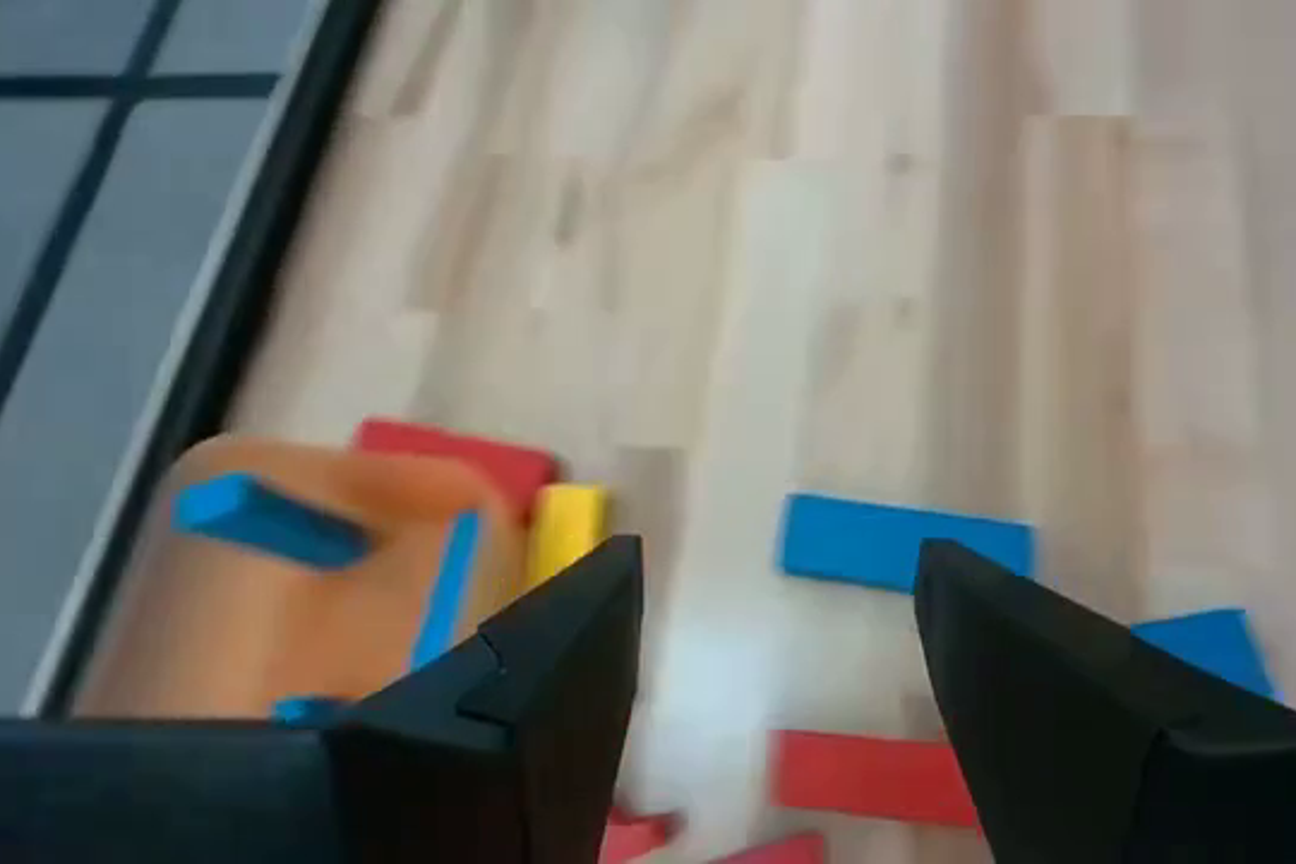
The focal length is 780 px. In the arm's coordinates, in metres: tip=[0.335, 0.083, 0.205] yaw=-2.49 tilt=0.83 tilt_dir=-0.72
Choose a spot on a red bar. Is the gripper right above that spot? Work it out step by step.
Red bar: pixel (874, 774)
Spot straight below the gripper: (858, 724)
Gap right in the picture: about 0.005 m
Gap up in the picture: about -0.016 m
Picture right, in the arm's axes = (cos(yaw), sin(yaw)) = (cos(-2.49), sin(-2.49)) = (-0.795, -0.606)
Picture up, in the arm's axes = (-sin(yaw), cos(yaw)) = (0.606, -0.795)
Move = gap right * picture right + gap up * picture up = 0.005 * (-0.795, -0.606) + (-0.016) * (0.606, -0.795) = (-0.014, 0.010) m
New position = tip + move = (0.335, 0.083) + (-0.014, 0.010) = (0.321, 0.093) m
Distance to move = sqrt((-0.014)^2 + 0.010^2) = 0.017 m
Lined up (within 0.02 m)? 0.017 < 0.02, so yes
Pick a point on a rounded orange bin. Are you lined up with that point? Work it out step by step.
Rounded orange bin: pixel (301, 577)
Spot straight below the gripper: (858, 724)
Gap right in the picture: about -0.232 m
Gap up in the picture: about 0.062 m
Picture right, in the arm's axes = (cos(yaw), sin(yaw)) = (cos(-2.49), sin(-2.49)) = (-0.795, -0.606)
Picture up, in the arm's axes = (-sin(yaw), cos(yaw)) = (0.606, -0.795)
Move = gap right * picture right + gap up * picture up = -0.232 * (-0.795, -0.606) + 0.062 * (0.606, -0.795) = (0.222, 0.091) m
New position = tip + move = (0.335, 0.083) + (0.222, 0.091) = (0.557, 0.174) m
Distance to move = sqrt(0.222^2 + 0.091^2) = 0.240 m
Lined up (within 0.02 m)? 0.240 >= 0.02, so no
